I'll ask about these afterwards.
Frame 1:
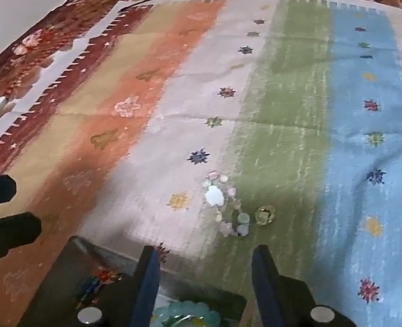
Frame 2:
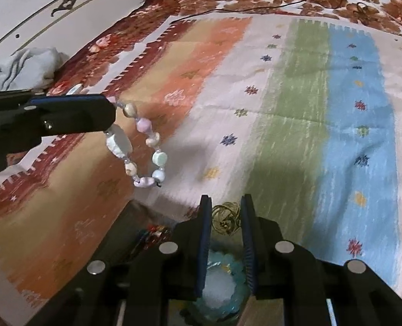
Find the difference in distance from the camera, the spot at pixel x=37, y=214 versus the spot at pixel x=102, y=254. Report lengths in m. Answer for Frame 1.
0.097
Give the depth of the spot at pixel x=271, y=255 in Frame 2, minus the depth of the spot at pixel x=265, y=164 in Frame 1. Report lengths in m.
-0.247
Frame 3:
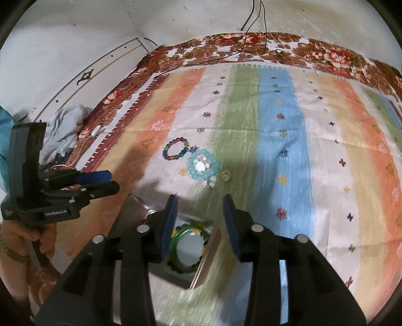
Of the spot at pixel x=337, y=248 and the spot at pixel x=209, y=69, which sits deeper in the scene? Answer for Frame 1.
spot at pixel x=209, y=69
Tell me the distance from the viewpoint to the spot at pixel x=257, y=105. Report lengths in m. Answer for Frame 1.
0.390
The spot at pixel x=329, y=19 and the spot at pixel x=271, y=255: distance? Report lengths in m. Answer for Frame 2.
0.698
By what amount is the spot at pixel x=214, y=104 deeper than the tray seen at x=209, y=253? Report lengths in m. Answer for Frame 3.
0.260
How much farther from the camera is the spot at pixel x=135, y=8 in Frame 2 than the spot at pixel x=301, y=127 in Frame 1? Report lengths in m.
0.535
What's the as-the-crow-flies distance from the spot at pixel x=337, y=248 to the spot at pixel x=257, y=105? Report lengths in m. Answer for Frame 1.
0.210
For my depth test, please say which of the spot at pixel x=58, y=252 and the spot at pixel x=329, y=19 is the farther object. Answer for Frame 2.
spot at pixel x=329, y=19
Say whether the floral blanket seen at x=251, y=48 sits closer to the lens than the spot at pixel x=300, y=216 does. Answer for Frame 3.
No
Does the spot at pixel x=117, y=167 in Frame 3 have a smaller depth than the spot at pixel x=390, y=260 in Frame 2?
No
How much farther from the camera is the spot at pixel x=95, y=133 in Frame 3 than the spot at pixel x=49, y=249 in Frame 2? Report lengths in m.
0.222
